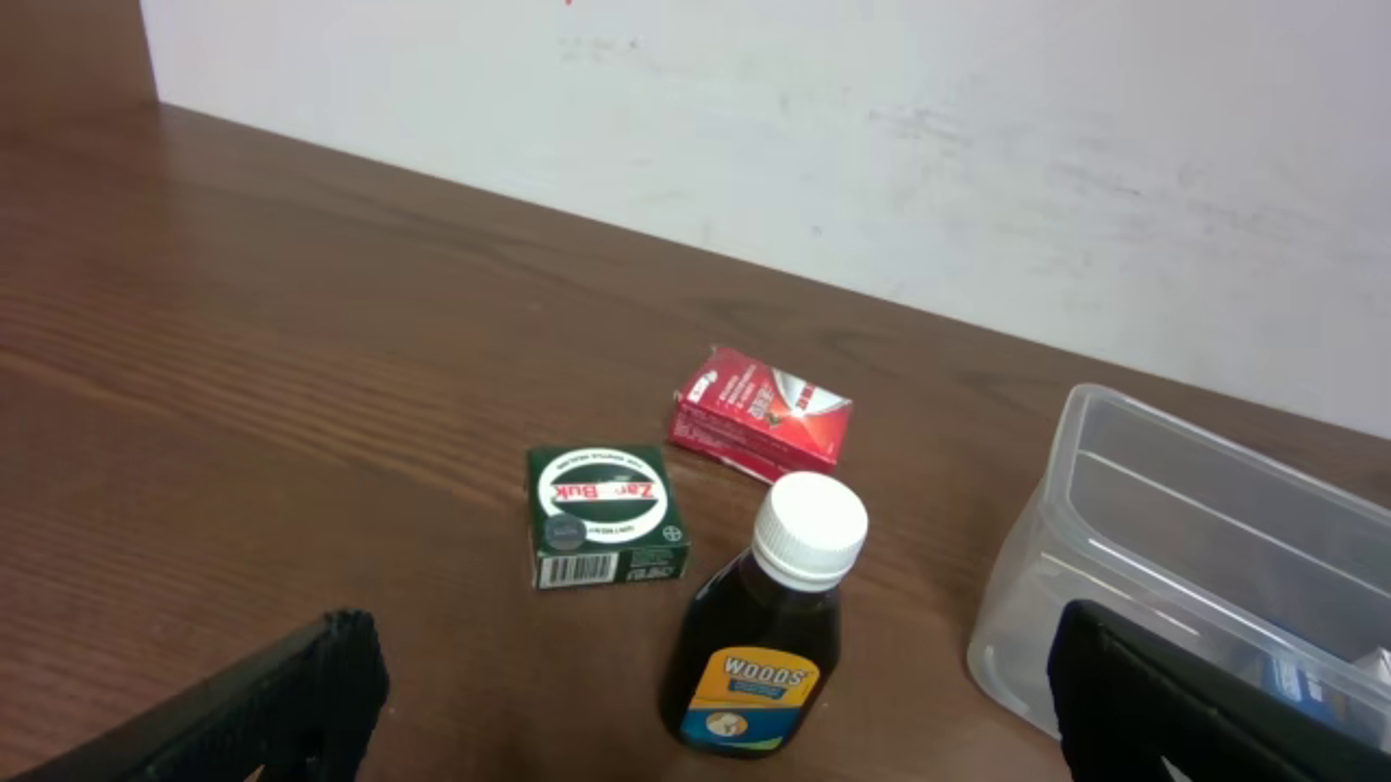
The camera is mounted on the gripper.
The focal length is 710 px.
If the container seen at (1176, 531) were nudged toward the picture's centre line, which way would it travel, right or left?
left
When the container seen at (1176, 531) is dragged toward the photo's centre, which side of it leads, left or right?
left
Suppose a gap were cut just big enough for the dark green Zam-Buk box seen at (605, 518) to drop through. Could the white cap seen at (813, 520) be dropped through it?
yes
